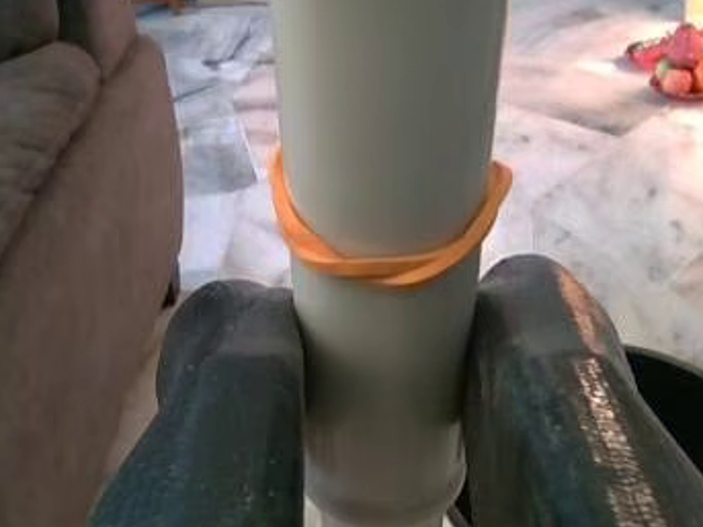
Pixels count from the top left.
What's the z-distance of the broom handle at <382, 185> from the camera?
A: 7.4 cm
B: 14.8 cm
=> A: 7.4 cm
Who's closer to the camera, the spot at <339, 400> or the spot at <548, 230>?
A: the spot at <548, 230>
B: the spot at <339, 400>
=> B: the spot at <339, 400>
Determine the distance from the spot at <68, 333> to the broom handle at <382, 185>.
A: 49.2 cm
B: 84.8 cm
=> B: 84.8 cm
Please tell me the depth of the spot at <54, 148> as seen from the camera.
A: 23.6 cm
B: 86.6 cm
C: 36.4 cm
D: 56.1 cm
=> B: 86.6 cm
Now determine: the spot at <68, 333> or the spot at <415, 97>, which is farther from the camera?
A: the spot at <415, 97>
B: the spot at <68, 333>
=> B: the spot at <68, 333>
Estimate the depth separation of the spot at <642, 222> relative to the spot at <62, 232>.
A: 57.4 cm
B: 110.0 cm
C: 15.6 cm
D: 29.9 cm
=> A: 57.4 cm
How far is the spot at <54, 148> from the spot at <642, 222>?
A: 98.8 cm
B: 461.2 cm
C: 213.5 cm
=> A: 98.8 cm
